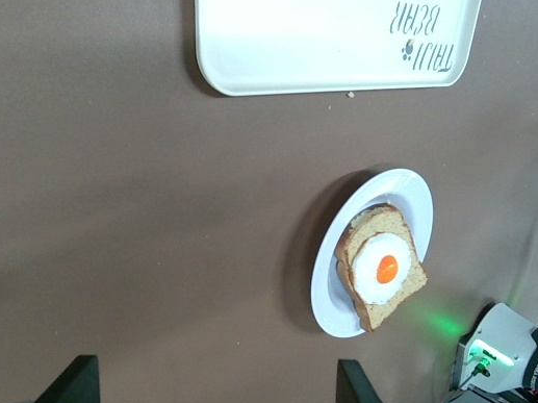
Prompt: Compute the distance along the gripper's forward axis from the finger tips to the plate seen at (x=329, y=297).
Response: Around 30.3 cm.

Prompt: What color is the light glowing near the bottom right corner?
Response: green

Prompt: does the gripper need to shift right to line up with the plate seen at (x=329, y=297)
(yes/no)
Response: Yes.

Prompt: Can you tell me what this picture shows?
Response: A brown tabletop seen from above holds a white oval plate with sliced bread and an egg on it, a white tray with lettering at the top, and part of a white device with a green light at the lower right, with dark gripper tips at the bottom edge.

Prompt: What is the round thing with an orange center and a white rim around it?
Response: a fried egg

